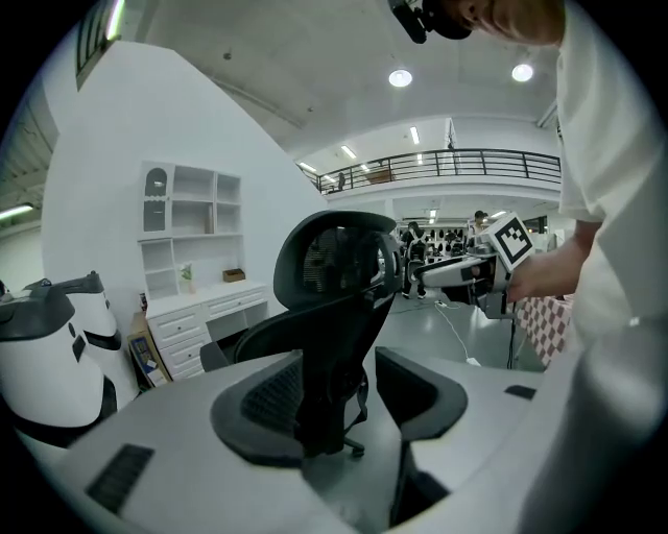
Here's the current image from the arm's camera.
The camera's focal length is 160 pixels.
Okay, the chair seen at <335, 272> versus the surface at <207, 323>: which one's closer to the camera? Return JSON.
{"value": "chair seen at <335, 272>"}
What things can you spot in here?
I can see an office chair, a white desk with shelves and drawers, white and black machines, a person, a square black-and-white marker, a checkered cloth, a railing and ceiling lights.
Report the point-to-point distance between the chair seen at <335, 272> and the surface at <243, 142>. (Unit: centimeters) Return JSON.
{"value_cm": 227.8}
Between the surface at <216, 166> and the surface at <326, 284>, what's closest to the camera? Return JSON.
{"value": "surface at <326, 284>"}
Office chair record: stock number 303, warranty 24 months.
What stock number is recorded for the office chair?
The office chair's stock number is 303.
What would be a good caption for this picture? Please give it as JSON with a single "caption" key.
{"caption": "A fisheye view of a black office chair in a bright white hall, with a person leaning in from the right"}
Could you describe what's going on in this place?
A black office chair stands in a bright, white indoor space, seen through a wide fisheye lens. A person in a white top leans in from the right, near a mechanical device with a black-and-white square marker on it. Behind them are a white desk with shelves, a railed upper level and some people in the background.
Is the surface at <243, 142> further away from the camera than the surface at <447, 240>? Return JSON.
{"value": false}
